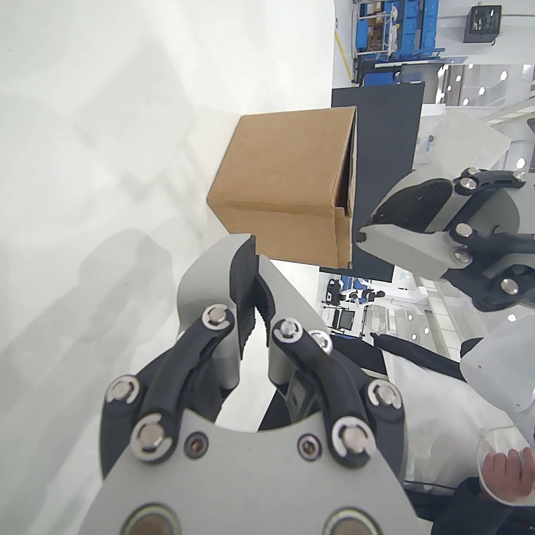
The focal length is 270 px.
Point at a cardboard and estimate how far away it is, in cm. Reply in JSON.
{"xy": [285, 183], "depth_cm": 16.0}
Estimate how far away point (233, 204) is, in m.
0.167
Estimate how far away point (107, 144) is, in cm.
10.5
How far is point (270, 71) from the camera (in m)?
0.240
